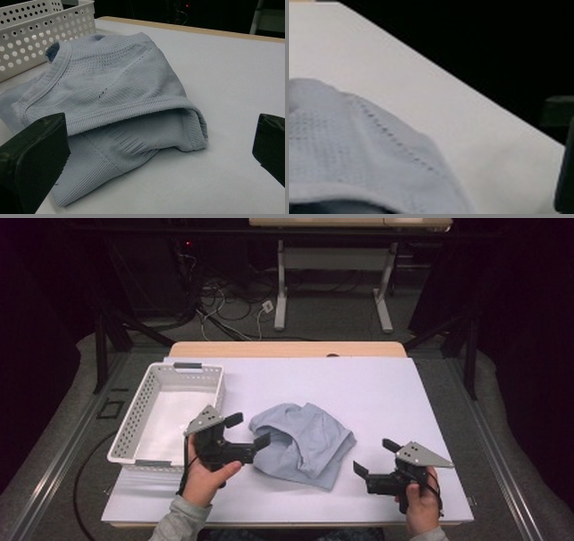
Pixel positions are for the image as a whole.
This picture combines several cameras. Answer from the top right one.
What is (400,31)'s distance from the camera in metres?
1.16

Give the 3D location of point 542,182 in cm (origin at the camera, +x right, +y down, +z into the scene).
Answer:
(10.9, 7.8, 46.2)

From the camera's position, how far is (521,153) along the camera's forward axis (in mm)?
495

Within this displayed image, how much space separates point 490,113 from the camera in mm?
551

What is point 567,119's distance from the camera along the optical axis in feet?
1.19

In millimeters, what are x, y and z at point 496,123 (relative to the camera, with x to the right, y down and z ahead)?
(74, 20, 533)

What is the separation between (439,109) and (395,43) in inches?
6.41

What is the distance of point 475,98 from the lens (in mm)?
571

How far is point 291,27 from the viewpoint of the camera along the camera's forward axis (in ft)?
1.65

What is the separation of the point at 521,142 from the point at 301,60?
0.27m

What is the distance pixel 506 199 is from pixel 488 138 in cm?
10.0

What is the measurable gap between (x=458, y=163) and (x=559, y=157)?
16.4cm

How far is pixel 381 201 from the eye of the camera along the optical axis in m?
0.18

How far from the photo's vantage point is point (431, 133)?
446 millimetres
